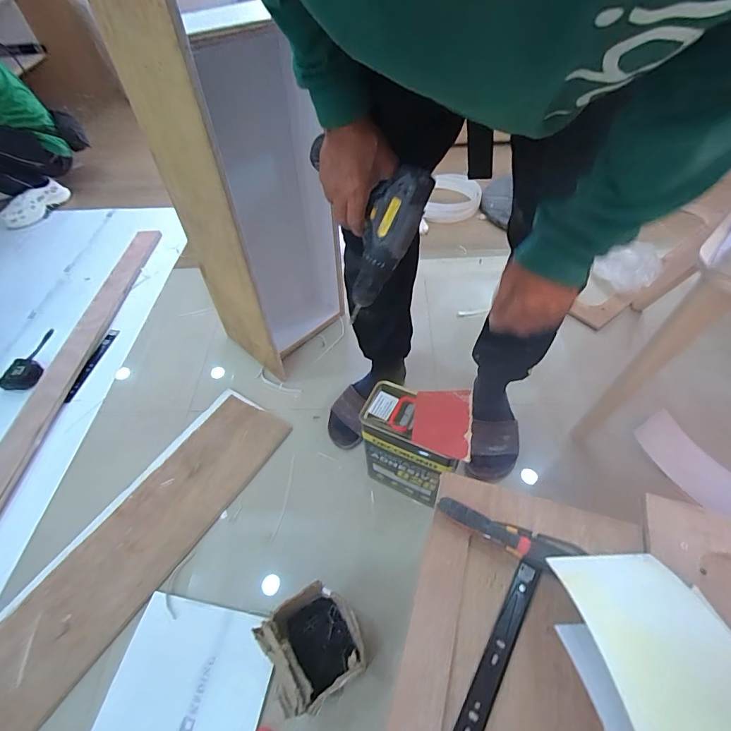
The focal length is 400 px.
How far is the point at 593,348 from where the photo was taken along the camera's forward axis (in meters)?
1.08

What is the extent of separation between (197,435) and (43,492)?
1.045 ft

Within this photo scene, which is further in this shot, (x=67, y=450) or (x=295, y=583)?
(x=67, y=450)

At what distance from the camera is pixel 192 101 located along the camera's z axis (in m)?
0.52

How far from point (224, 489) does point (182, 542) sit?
116 millimetres

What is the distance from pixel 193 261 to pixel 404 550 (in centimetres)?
109.1

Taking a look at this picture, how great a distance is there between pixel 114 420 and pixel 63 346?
0.28 meters

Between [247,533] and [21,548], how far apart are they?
0.43 m

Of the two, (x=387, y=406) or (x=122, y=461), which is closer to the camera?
(x=387, y=406)

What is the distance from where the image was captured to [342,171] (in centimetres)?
48.3

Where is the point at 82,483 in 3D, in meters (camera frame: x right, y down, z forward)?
(-0.629, 0.262, 0.883)

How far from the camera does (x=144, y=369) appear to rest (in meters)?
1.09

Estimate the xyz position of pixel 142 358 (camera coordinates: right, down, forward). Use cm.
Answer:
(-61.4, -1.8, 109.4)

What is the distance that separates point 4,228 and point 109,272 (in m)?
0.49

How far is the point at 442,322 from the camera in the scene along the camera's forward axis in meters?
1.08

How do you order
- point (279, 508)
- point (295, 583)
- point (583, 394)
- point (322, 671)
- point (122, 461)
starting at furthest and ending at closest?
point (583, 394) → point (122, 461) → point (279, 508) → point (295, 583) → point (322, 671)

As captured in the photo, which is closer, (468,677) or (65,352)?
(468,677)

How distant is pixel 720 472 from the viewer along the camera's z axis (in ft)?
2.44

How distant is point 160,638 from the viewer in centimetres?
66.2

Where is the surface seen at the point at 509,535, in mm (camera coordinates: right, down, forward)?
(165, 196, 458)

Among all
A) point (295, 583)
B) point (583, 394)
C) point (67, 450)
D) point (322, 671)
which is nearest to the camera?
point (322, 671)

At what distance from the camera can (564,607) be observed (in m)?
0.44

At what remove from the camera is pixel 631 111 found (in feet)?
1.08
